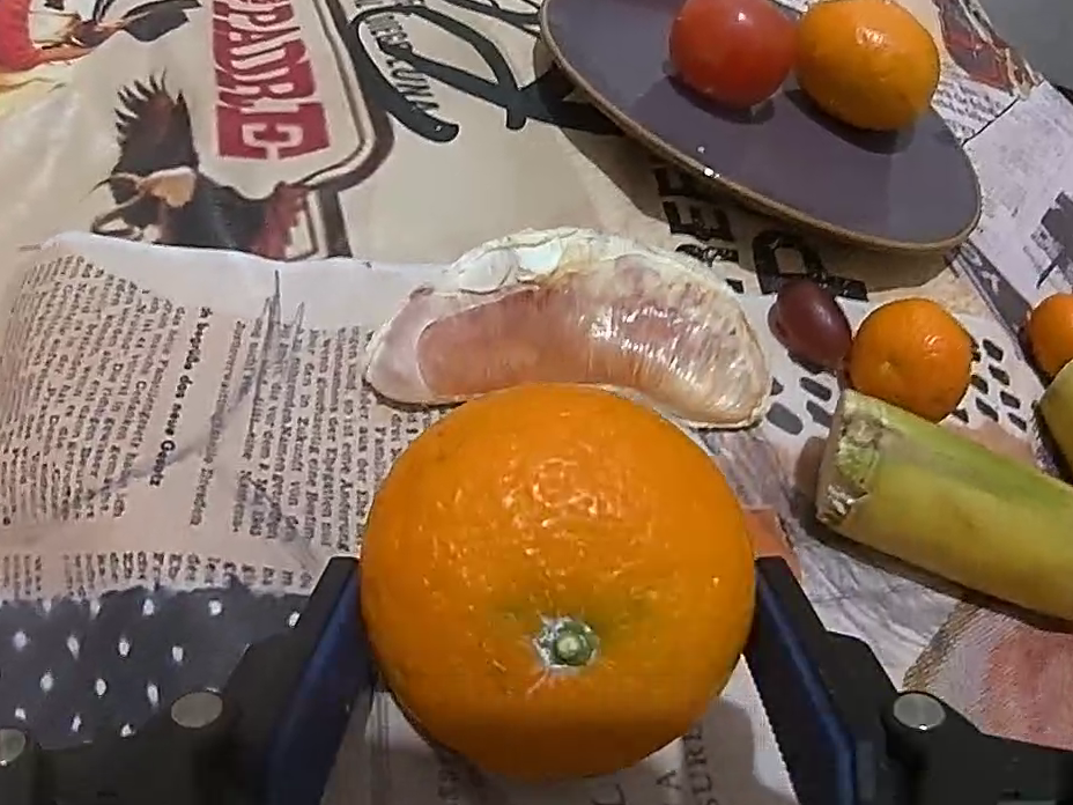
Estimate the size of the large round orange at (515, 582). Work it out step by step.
Real size: about 5.7 cm
Edge pixels: (361, 582), (754, 582)
Apparent size = 754 - 361 = 393 px
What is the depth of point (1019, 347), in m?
0.236
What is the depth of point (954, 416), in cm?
20.4
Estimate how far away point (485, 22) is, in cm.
27.6
